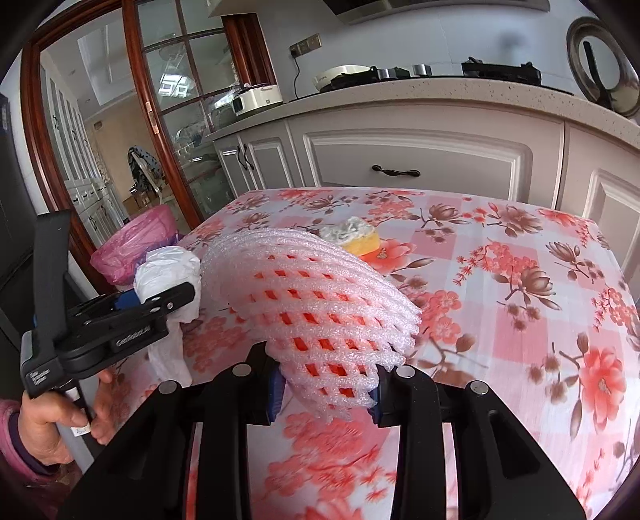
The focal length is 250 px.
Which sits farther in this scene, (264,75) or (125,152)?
(125,152)

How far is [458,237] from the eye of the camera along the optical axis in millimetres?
277

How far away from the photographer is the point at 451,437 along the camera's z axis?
10.9cm

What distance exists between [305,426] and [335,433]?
0.023m

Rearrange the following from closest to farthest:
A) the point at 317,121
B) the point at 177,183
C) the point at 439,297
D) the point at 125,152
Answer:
the point at 439,297, the point at 317,121, the point at 177,183, the point at 125,152

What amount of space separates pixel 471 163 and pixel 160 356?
1.801 ft

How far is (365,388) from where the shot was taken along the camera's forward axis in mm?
74

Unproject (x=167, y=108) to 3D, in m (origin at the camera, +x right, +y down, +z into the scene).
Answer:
(-0.926, -0.937, 1.044)

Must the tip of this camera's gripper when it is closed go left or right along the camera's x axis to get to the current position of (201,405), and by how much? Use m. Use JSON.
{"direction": "left", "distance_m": 0.040}

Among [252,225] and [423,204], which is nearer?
[423,204]

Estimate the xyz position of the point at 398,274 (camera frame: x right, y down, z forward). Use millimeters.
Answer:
(81, 11, 254)

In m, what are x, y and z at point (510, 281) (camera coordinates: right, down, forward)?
(0.195, 0.018, 0.202)

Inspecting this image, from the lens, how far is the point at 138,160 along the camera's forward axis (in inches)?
73.65

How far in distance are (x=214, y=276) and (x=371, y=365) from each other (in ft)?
0.264

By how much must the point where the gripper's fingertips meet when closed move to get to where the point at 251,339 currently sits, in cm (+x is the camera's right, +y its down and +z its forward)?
(-7.0, 3.7, 9.9)

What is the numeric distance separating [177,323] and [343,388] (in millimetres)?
180

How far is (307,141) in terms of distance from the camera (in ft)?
2.234

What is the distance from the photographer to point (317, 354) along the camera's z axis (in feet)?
0.260

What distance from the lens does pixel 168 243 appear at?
47.4 centimetres

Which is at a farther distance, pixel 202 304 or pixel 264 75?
pixel 264 75

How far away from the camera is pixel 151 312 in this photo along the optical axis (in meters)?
0.137

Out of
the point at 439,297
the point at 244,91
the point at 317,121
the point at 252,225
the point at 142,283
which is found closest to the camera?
the point at 142,283

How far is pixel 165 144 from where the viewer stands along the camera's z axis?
3.598ft

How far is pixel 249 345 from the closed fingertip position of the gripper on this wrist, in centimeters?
12.6

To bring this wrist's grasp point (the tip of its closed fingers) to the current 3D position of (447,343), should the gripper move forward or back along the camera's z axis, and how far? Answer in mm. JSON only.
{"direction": "forward", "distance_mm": 47}

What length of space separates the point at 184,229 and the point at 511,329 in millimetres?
2858

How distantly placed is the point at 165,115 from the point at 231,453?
5.418 feet
